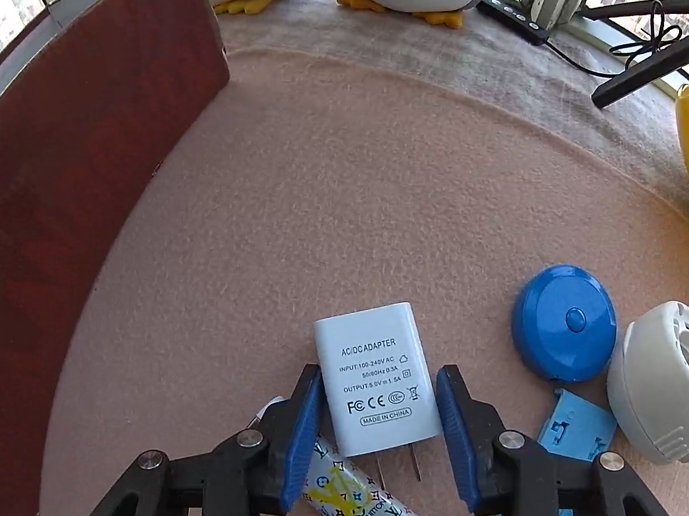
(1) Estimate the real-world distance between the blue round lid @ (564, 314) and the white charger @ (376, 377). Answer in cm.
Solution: Looks like 8.0 centimetres.
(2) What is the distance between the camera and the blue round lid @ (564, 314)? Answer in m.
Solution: Roughly 0.124 metres from the viewpoint.
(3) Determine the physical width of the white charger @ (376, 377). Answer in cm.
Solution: I'd put it at 3.4 centimetres.
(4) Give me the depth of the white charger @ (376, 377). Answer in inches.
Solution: That's 4.2 inches.
